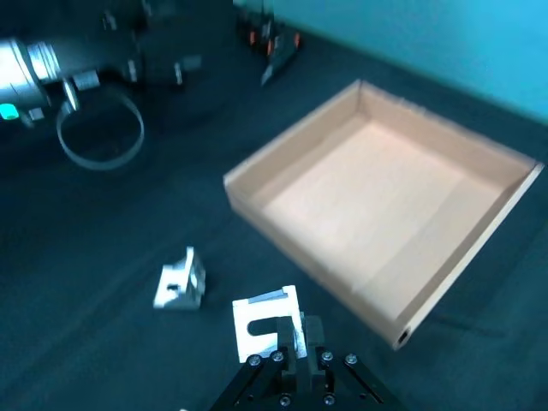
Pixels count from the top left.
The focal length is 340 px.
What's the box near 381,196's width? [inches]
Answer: 8.0 inches
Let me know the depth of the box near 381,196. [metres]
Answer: 0.334 metres
